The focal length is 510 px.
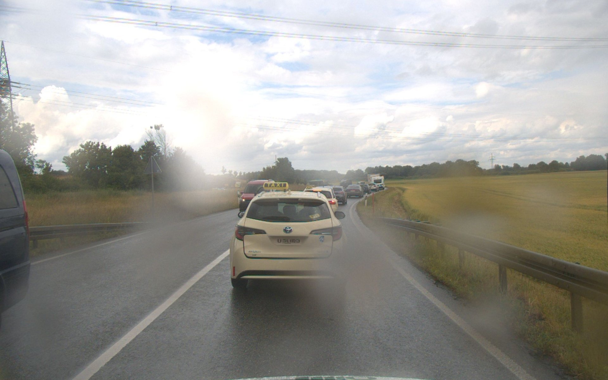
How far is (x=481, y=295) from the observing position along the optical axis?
6845mm

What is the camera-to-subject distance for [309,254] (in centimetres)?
681

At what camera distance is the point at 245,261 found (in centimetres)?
679

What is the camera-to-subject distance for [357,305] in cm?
671

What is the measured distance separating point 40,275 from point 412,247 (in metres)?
8.40

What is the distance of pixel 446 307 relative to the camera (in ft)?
22.2

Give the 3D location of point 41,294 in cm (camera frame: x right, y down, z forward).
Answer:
(-280, 107, 535)

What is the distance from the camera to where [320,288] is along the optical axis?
718 cm

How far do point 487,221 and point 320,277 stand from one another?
2297 centimetres

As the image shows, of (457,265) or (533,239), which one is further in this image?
(533,239)

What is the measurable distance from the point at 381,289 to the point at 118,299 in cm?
376

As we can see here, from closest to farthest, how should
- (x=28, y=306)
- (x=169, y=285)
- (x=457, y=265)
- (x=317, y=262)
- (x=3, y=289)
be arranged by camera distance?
(x=3, y=289) < (x=28, y=306) < (x=317, y=262) < (x=169, y=285) < (x=457, y=265)

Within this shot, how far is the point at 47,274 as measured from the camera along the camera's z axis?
18.0 ft

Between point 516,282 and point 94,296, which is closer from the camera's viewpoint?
point 94,296

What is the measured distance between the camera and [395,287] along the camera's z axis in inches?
310

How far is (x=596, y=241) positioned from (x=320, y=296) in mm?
16432

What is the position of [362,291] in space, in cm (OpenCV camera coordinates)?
(76, 140, 720)

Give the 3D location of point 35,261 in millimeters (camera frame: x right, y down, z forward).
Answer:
(-2840, 741, 5310)

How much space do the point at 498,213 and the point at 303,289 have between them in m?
29.4

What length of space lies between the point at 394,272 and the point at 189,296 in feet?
13.3

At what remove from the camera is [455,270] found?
8.82m

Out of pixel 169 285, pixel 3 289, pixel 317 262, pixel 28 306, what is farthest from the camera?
pixel 169 285

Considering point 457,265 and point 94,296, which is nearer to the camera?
point 94,296
